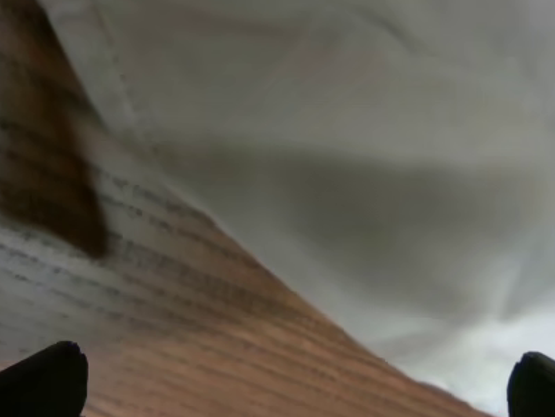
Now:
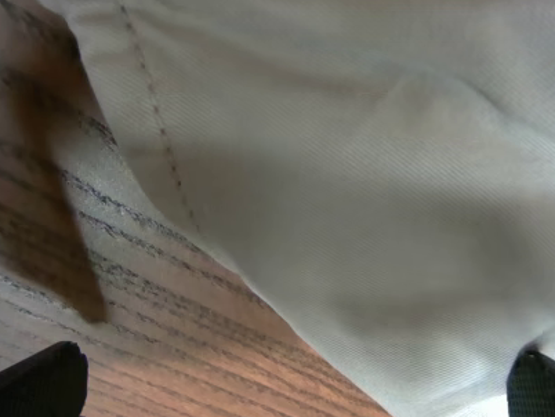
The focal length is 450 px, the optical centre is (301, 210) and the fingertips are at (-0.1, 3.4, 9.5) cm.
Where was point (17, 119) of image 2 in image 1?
out of view
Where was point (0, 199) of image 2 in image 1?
out of view
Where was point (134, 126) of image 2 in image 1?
[100, 73]
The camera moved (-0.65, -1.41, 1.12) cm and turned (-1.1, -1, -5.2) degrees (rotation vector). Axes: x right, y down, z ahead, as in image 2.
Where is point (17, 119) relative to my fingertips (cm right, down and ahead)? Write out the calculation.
Match in image 1: out of view, so can't triangulate
Depth by eye ≈ 7.6 cm
Right of the camera = (x − centre x) × depth ÷ focal length = (17 − 301) × 7.6 ÷ 450 = -4.8 cm
Down from the camera = (y − centre y) × depth ÷ focal length = (119 − 210) × 7.6 ÷ 450 = -1.5 cm
Offset = (right, down, depth) − fingertips = (-4.8, -1.5, 7.6) − (-0.1, 3.4, 9.5) = (-4.7, -4.9, -1.9) cm
Between the fingers? no
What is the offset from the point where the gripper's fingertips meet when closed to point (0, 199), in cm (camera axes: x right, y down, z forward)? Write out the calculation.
Match in image 1: out of view, so can't triangulate
Depth by eye ≈ 8.3 cm
Right of the camera = (x − centre x) × depth ÷ focal length = (0 − 301) × 8.3 ÷ 450 = -5.6 cm
Down from the camera = (y − centre y) × depth ÷ focal length = (199 − 210) × 8.3 ÷ 450 = -0.2 cm
Offset = (right, down, depth) − fingertips = (-5.6, -0.2, 8.3) − (-0.1, 3.4, 9.5) = (-5.5, -3.6, -1.2) cm
Between the fingers? no
